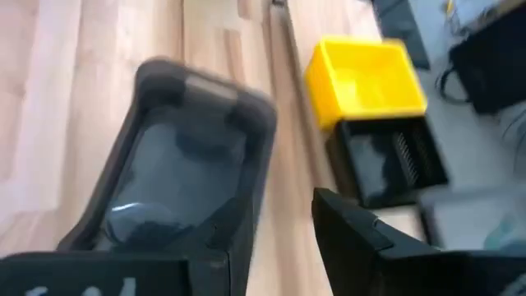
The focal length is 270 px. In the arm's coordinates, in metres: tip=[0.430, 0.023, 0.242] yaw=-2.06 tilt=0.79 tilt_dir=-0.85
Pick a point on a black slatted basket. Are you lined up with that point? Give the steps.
Black slatted basket: at (390, 160)
Going straight down, the gripper lands at: (202, 233)
Error right in the image ≈ 0.270 m
Error up in the image ≈ 0.110 m
Image right, in the arm's axes = (cos(yaw), sin(yaw)) = (cos(-2.06), sin(-2.06)) = (-0.470, -0.883)
Image up, in the arm's axes = (-sin(yaw), cos(yaw)) = (0.883, -0.470)
Move = error right × image right + error up × image up = 0.270 × (-0.470, -0.883) + 0.110 × (0.883, -0.470) = (-0.030, -0.290) m
Goal = tip + move = (0.430, 0.023) + (-0.030, -0.290) = (0.400, -0.267) m
Length of the move = √((-0.030)² + (-0.290)²) = 0.292 m
Lined up (within 0.02 m)? 0.292 ≥ 0.02, so no
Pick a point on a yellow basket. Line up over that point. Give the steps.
Yellow basket: at (361, 78)
Going straight down, the gripper lands at: (202, 233)
Error right in the image ≈ 0.224 m
Error up in the image ≈ 0.239 m
Image right, in the arm's axes = (cos(yaw), sin(yaw)) = (cos(-2.06), sin(-2.06)) = (-0.470, -0.883)
Image up, in the arm's axes = (-sin(yaw), cos(yaw)) = (0.883, -0.470)
Move = error right × image right + error up × image up = 0.224 × (-0.470, -0.883) + 0.239 × (0.883, -0.470) = (0.106, -0.310) m
Goal = tip + move = (0.430, 0.023) + (0.106, -0.310) = (0.536, -0.287) m
Length of the move = √(0.106² + (-0.310)²) = 0.328 m
Already lined up (within 0.02 m)? 0.328 ≥ 0.02, so no
